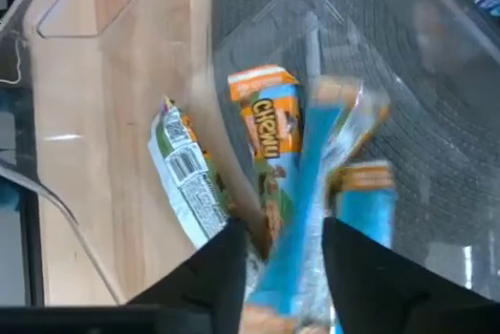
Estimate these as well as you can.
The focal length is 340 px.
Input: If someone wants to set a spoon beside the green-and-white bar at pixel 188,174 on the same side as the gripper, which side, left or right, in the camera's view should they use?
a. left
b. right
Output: b.
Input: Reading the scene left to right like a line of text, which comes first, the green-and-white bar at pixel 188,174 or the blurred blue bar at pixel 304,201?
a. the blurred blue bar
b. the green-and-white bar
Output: b.
